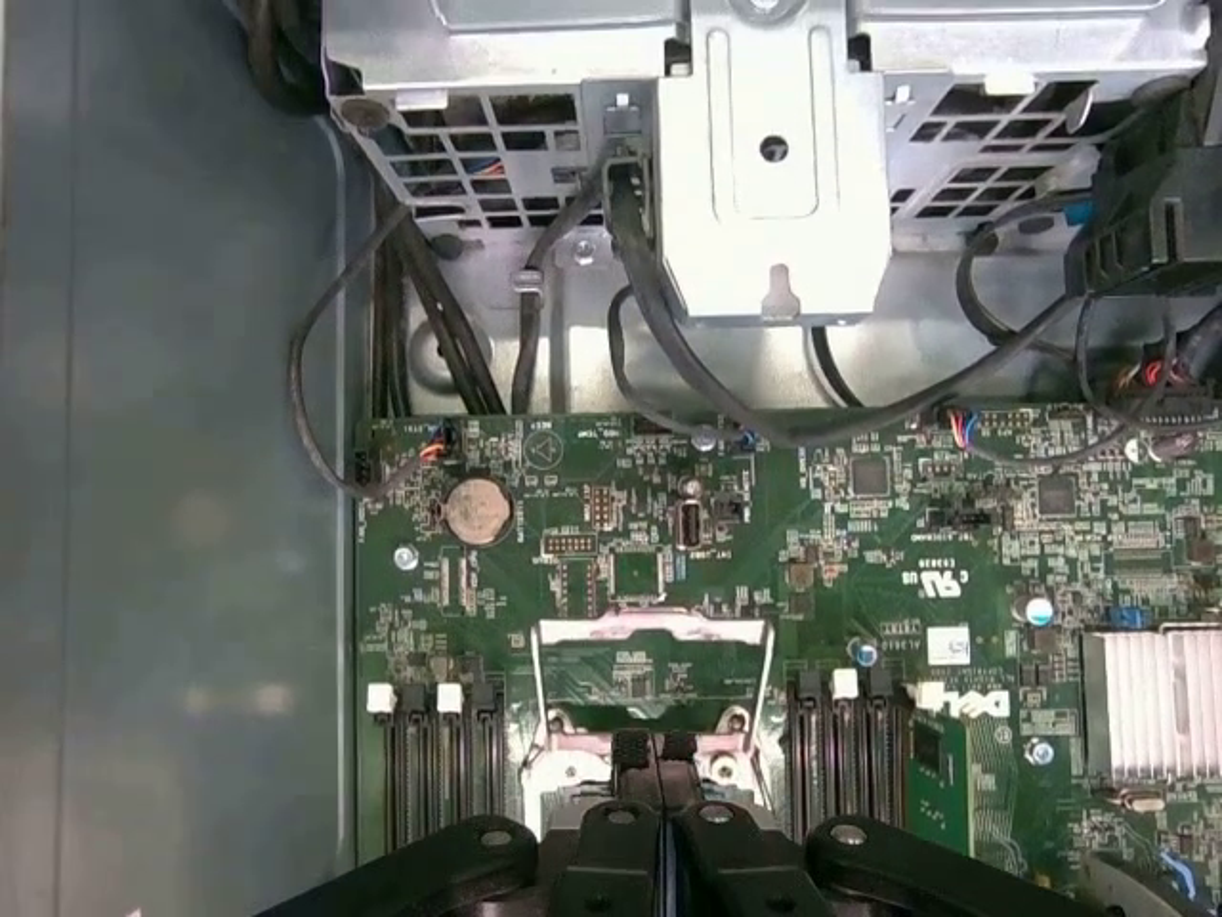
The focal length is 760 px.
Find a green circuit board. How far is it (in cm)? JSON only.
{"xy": [909, 549], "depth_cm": 23.6}
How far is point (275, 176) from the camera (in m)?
0.196
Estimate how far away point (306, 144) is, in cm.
21.4
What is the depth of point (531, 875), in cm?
10.3
